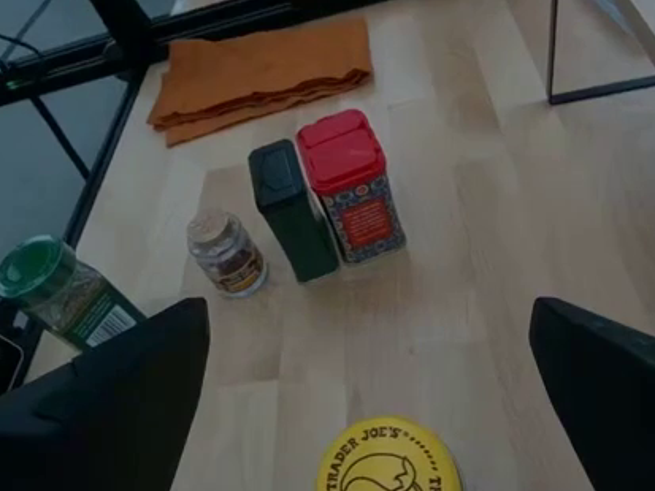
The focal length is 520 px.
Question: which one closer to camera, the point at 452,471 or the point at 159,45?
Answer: The point at 452,471

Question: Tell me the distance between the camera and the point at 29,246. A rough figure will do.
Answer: 0.30 m

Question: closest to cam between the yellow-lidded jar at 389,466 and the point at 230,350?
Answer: The yellow-lidded jar at 389,466

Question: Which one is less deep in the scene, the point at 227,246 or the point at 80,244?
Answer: The point at 227,246

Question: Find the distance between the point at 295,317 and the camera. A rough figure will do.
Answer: 0.35 m

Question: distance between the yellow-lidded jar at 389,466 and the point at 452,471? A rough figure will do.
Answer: 0.02 m

